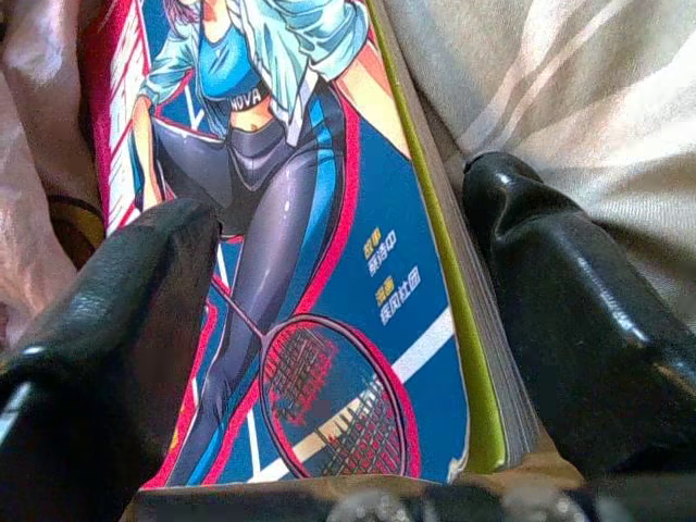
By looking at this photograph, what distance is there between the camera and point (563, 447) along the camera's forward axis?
0.228 ft

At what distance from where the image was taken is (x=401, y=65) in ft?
0.352

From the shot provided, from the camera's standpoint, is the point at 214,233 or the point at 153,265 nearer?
the point at 153,265

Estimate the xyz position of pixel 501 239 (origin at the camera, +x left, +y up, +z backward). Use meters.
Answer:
(-0.030, 0.003, -0.083)

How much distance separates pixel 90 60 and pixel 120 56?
0.101 feet

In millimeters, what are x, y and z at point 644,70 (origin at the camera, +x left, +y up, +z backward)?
(-55, 34, -78)

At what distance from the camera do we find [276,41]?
0.421ft

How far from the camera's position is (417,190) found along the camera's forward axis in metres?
0.095

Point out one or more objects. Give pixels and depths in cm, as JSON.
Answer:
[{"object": "cover", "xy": [317, 249], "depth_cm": 11.3}]

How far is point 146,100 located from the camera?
0.586 ft

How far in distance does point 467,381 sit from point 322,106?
77mm

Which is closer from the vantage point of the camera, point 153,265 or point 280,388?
point 153,265

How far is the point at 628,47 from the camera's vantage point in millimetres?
79

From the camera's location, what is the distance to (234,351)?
13.4cm

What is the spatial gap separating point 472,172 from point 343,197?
3.1 cm

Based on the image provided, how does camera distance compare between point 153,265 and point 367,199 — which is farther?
point 367,199

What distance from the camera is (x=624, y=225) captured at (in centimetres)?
8.1
